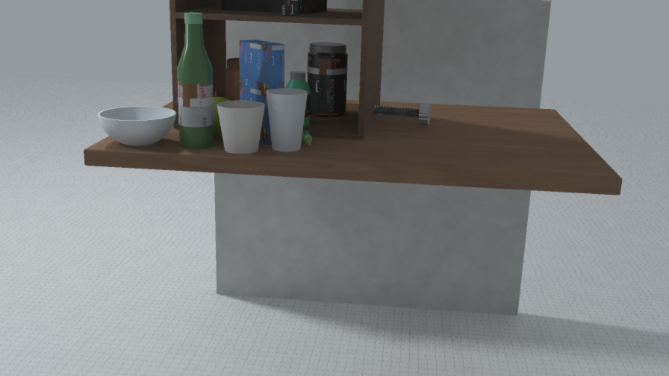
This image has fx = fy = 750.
1. How far away from the viewer does the bowl at (137, 128) sit?
a. 4.2 ft b. 6.0 ft
a
2. How far away from the viewer does the bolt at (408, 112) sit?
a. 3.1 ft b. 13.6 ft c. 8.3 ft d. 5.1 ft
d
3. How far away from the viewer does pixel (216, 39) sit?
a. 8.3 ft b. 5.4 ft
b
4. How far away from the viewer does the cup at (240, 125) sit?
a. 1.9 ft b. 9.1 ft c. 4.1 ft
c
5. How far away from the viewer does the bottle at (195, 89) sit?
a. 4.2 ft b. 6.0 ft
a
